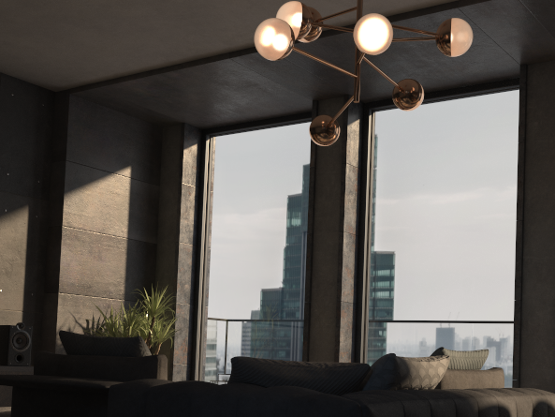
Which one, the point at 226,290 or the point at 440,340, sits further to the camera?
the point at 226,290

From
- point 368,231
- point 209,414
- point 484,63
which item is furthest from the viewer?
point 368,231

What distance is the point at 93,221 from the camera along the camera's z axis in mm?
7813

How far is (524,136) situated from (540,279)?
3.61 ft

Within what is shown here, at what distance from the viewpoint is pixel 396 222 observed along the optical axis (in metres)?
7.18

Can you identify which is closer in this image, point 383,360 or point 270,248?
point 383,360

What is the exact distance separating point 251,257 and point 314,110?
156 cm

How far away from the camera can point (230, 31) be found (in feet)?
20.5

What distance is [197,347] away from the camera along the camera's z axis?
8.24 m

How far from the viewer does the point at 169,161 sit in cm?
854

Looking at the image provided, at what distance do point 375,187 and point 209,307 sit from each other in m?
2.15

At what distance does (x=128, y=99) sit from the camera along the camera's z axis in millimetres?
7818

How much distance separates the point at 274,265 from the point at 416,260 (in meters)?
1.50

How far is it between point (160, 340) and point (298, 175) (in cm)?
201

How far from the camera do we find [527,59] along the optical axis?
249 inches

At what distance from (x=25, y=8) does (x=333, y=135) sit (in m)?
2.47

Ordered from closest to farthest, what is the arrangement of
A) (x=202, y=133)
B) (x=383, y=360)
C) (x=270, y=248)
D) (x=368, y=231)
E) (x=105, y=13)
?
(x=383, y=360)
(x=105, y=13)
(x=368, y=231)
(x=270, y=248)
(x=202, y=133)

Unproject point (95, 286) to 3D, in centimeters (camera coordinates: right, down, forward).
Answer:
(-170, 73, 776)

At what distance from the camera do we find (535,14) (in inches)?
219

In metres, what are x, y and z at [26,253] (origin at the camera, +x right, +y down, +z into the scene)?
(-2.22, 0.41, 7.42)

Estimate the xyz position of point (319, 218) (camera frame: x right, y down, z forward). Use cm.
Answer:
(37, 9, 733)

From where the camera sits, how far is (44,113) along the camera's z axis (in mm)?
7730

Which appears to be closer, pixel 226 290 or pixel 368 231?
pixel 368 231
